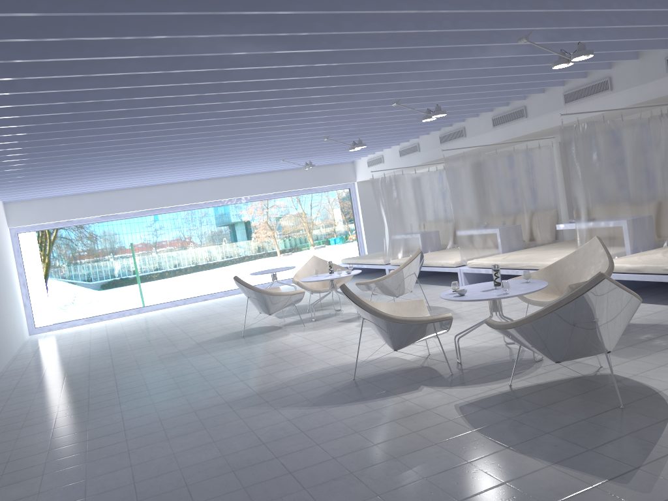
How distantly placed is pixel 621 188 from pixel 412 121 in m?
3.10

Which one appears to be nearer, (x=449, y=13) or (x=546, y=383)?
(x=546, y=383)

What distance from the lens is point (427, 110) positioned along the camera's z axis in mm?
6762

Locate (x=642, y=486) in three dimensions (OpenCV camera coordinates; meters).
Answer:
(1.26, 0.96, 2.36)

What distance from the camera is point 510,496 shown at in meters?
2.45

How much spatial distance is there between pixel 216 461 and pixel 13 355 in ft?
21.6

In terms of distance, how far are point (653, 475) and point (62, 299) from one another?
12221 millimetres

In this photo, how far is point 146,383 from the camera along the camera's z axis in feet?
18.0

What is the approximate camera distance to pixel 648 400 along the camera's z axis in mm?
3225

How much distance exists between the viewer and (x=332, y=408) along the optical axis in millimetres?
3926

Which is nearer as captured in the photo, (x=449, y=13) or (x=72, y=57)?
(x=72, y=57)

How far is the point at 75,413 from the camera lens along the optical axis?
190 inches

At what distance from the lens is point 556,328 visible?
3327 millimetres

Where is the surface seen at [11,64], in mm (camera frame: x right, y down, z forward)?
(-2028, -1167, 3636)

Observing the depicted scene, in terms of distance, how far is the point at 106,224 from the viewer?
41.6ft

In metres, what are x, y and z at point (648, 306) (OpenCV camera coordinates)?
(2.96, 0.52, 5.44)

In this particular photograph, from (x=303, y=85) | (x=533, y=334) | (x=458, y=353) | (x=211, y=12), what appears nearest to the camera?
(x=211, y=12)

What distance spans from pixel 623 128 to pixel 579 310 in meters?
3.98

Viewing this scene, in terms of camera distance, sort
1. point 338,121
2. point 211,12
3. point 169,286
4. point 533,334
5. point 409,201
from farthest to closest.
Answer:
point 169,286 → point 409,201 → point 338,121 → point 533,334 → point 211,12

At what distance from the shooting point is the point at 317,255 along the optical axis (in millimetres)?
14595

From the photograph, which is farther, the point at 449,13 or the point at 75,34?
the point at 449,13

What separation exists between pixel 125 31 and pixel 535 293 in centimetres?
393

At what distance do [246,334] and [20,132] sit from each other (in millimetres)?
3426
